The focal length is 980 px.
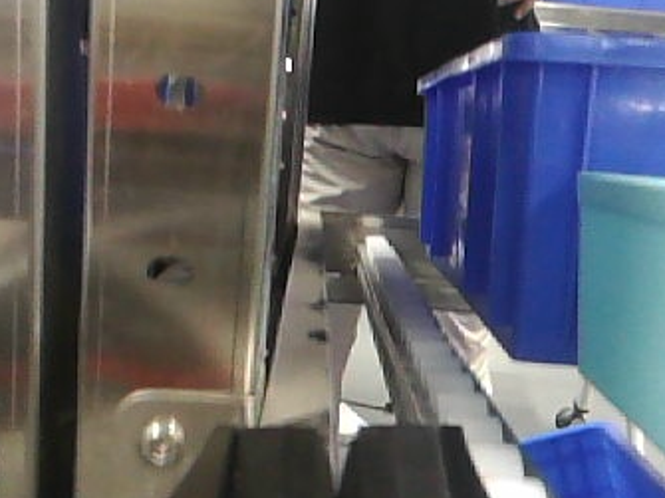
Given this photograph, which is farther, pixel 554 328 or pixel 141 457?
pixel 554 328

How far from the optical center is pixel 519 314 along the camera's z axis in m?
0.542

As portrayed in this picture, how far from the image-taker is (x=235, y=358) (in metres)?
0.281

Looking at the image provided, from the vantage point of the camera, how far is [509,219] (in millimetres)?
547

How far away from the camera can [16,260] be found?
263 millimetres

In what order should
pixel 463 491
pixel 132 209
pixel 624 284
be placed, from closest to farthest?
1. pixel 463 491
2. pixel 132 209
3. pixel 624 284

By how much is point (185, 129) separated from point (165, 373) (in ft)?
0.230

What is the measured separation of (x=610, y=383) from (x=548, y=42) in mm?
175

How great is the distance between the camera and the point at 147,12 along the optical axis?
0.249 meters

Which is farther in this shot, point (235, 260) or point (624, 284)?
point (624, 284)

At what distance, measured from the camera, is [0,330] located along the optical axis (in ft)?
0.879

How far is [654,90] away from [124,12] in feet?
1.086

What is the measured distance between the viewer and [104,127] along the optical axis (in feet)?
0.839

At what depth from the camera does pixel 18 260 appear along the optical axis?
0.862 ft

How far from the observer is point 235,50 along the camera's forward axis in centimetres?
25.4

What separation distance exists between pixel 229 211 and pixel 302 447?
163mm

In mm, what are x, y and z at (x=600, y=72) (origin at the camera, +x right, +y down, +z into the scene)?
(137, -91, 503)

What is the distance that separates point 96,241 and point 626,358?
0.276 metres

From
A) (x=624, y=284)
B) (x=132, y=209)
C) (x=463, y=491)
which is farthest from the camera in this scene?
(x=624, y=284)

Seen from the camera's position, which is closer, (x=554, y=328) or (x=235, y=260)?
(x=235, y=260)

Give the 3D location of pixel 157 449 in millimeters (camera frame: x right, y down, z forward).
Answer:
(-50, 57, 283)

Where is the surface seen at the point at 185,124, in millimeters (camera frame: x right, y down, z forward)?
(-39, -33, 257)

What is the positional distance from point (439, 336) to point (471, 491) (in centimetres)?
45.9
